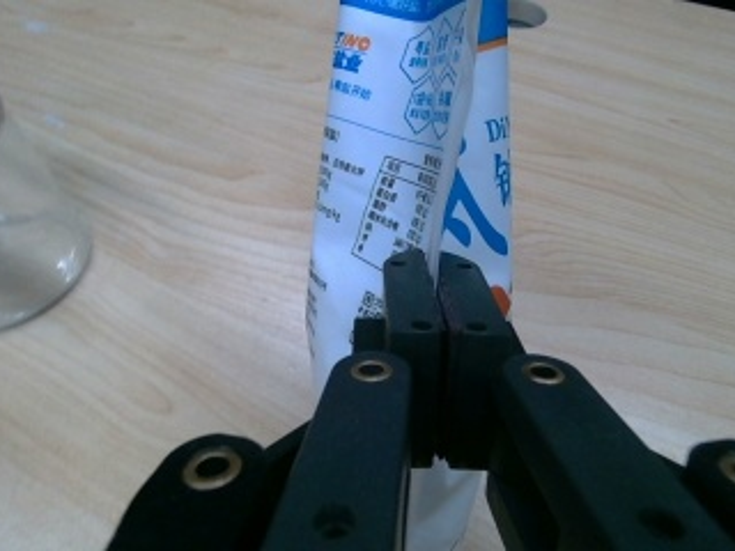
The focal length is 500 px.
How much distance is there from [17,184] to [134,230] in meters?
0.059

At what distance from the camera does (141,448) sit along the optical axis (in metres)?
0.192

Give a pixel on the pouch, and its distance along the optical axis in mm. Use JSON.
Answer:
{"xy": [403, 150], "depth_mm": 105}

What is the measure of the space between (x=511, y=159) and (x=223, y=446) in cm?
26.1

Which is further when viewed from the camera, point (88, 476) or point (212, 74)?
point (212, 74)

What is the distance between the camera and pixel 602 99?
0.318 metres

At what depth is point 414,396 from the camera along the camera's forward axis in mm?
80

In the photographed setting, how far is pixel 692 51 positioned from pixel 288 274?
1.107 ft

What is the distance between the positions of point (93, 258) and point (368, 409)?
22.9cm

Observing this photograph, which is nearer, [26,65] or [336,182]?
[336,182]

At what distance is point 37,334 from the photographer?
223 mm

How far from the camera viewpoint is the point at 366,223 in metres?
0.116

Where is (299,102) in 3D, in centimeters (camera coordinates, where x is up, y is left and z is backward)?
(11.1, 4.3, -32.1)

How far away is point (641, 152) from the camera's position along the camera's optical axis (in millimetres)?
288

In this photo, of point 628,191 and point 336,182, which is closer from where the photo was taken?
point 336,182

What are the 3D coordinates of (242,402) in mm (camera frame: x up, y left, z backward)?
(-51, 50, -202)

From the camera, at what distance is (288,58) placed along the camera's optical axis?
1.154 feet

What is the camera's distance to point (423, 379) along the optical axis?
8.0cm
